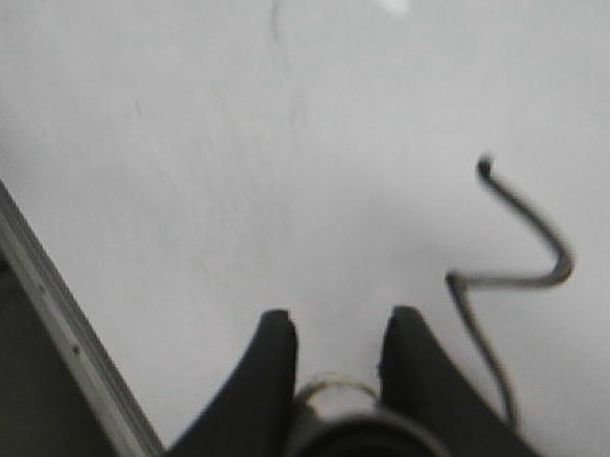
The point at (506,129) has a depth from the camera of 19.9cm.
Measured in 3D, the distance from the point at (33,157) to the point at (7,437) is 83.4cm.
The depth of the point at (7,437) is 100.7cm.
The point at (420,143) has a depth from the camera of 20.9cm.
